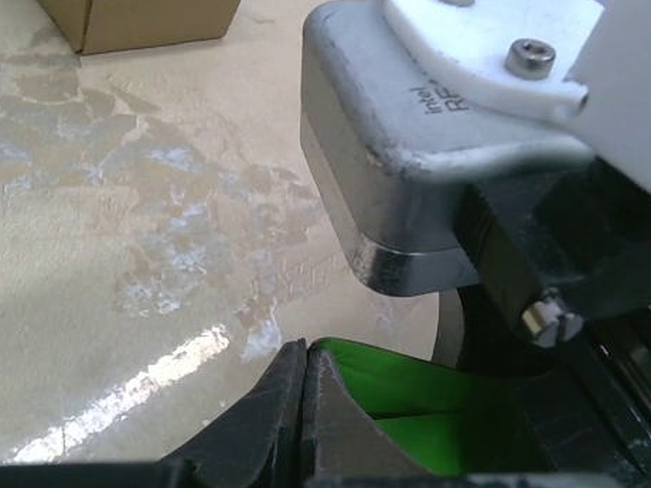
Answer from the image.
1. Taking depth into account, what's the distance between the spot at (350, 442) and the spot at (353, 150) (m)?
Best guess: 0.044 meters.
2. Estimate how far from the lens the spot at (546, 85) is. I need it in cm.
About 6.3 centimeters.
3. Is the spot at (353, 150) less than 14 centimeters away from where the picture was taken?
Yes
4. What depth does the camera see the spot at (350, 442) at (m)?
The depth is 0.082 meters.
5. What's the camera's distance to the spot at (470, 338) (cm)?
Roughly 13.9 centimeters from the viewpoint.
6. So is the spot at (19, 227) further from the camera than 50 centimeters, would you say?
No
